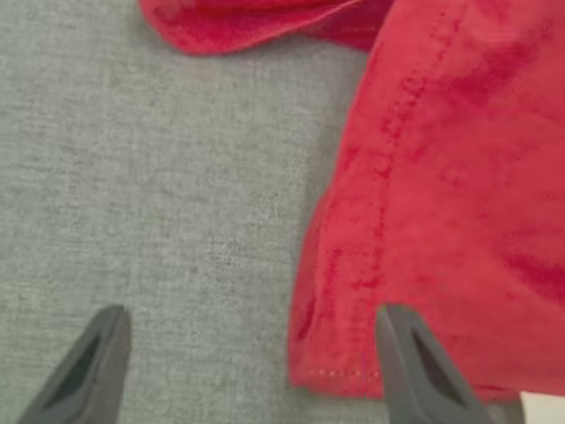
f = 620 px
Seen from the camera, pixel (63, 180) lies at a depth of 16 cm.
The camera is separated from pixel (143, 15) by 19 cm.
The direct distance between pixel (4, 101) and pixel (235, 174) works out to 7 cm.
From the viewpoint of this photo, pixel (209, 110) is 19 cm away.
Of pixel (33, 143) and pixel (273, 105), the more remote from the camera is pixel (273, 105).
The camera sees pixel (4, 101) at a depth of 17 cm.
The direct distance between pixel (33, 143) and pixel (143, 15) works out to 5 cm.
